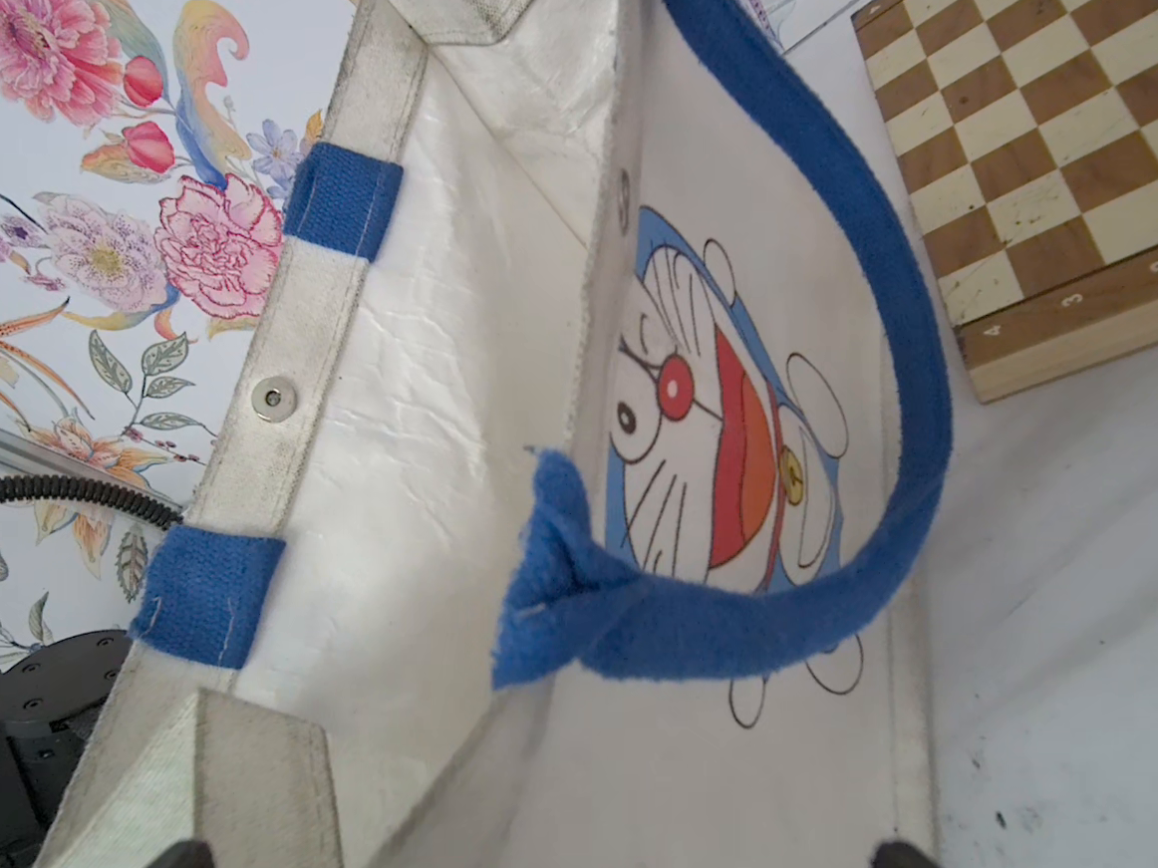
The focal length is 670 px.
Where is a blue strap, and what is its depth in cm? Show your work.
Location: (344, 194)
Edge pixels: (294, 185), (391, 215)
Size in pixels = sqrt((391 - 294)**2 + (215 - 185)**2) = 102 px
Real size ~ 3.7 cm
Depth = focal length * real size / size in pixels = 670 * 3.7 / 102 = 24.3 cm
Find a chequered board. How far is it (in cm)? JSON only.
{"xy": [1081, 141], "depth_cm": 26.5}
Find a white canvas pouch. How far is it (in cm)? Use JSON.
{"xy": [656, 298], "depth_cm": 16.7}
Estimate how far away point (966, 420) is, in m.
0.287
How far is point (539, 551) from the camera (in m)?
0.102
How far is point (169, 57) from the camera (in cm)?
50.1
